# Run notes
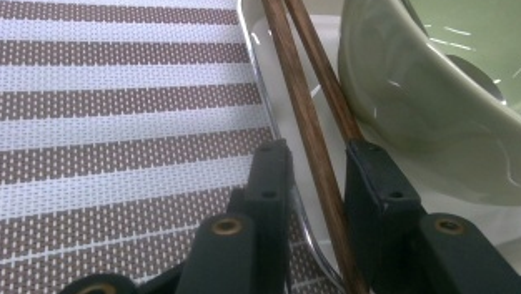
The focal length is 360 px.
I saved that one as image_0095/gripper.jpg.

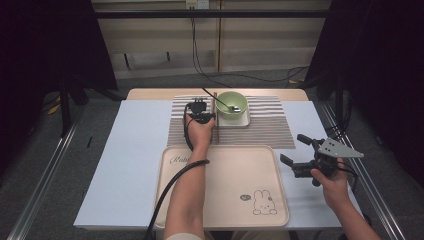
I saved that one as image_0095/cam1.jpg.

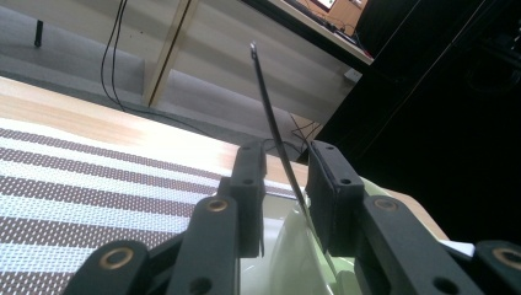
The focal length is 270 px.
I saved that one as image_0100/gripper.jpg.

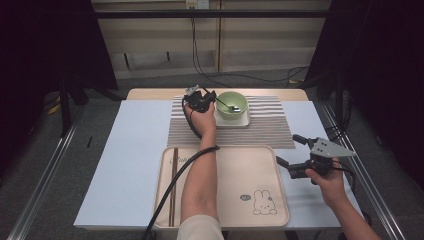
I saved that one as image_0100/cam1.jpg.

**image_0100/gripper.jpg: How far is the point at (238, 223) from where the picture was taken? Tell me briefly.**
Its depth is about 2.6 in.

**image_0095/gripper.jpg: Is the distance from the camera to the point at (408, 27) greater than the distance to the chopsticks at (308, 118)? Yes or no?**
No.

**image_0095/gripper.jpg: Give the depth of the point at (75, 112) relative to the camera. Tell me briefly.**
Roughly 5.0 in.

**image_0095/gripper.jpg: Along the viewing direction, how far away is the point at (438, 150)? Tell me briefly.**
The depth is 3.9 in.

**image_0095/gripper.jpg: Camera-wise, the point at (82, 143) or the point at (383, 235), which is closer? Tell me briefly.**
Should be the point at (383, 235).

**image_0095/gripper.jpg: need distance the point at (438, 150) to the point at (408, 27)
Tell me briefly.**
It's about 1.5 in.

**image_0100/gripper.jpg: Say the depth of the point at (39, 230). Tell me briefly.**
Its depth is about 4.6 in.

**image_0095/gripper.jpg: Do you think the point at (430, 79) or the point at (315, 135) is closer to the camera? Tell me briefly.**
The point at (430, 79) is closer.

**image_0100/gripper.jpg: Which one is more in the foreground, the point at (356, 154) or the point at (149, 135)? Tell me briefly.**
Going with the point at (149, 135).

